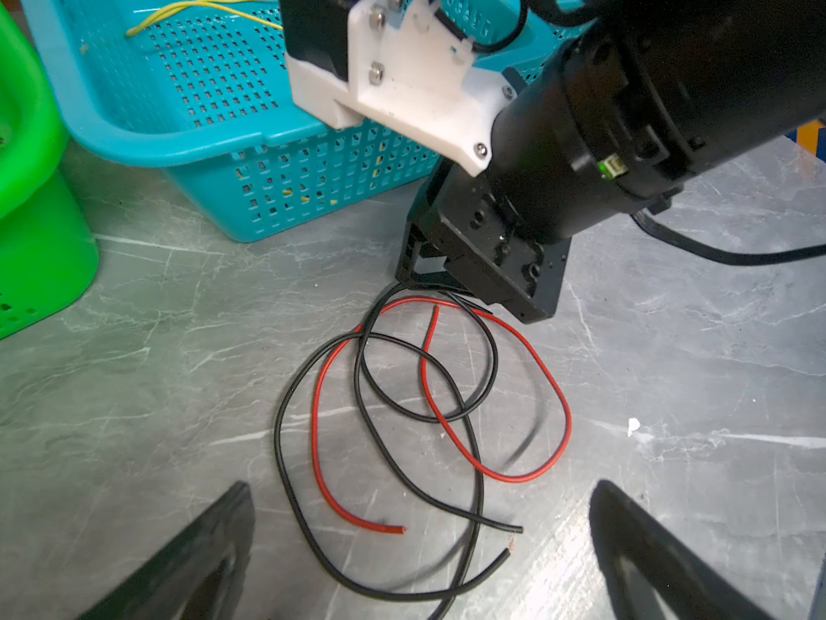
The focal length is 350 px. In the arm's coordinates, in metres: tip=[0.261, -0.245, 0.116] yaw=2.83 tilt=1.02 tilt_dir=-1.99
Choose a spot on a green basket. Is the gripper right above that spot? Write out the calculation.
Green basket: at (18, 246)
Going straight down, the gripper lands at: (393, 512)
Gap right in the image ~ -0.173 m
Gap up in the image ~ 0.093 m
Image right, in the arm's axes = (cos(yaw), sin(yaw)) = (cos(2.83), sin(2.83)) = (-0.952, 0.307)
Image up, in the arm's axes = (-sin(yaw), cos(yaw)) = (-0.307, -0.952)
Move = gap right * image right + gap up * image up = -0.173 * (-0.952, 0.307) + 0.093 * (-0.307, -0.952) = (0.136, -0.142) m
Target = tip + move = (0.261, -0.245) + (0.136, -0.142) = (0.397, -0.387) m
Length of the move = sqrt(0.136**2 + (-0.142)**2) = 0.197 m
Lined up (within 0.02 m)? 0.197 >= 0.02, so no
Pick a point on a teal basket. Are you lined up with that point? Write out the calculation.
Teal basket: at (176, 99)
Going straight down, the gripper lands at: (393, 512)
Gap right in the image ~ -0.191 m
Gap up in the image ~ 0.278 m
Image right, in the arm's axes = (cos(yaw), sin(yaw)) = (cos(2.83), sin(2.83)) = (-0.952, 0.307)
Image up, in the arm's axes = (-sin(yaw), cos(yaw)) = (-0.307, -0.952)
Move = gap right * image right + gap up * image up = -0.191 * (-0.952, 0.307) + 0.278 * (-0.307, -0.952) = (0.096, -0.323) m
Target = tip + move = (0.261, -0.245) + (0.096, -0.323) = (0.357, -0.568) m
Length of the move = sqrt(0.096**2 + (-0.323)**2) = 0.337 m
Lined up (within 0.02 m)? 0.337 >= 0.02, so no
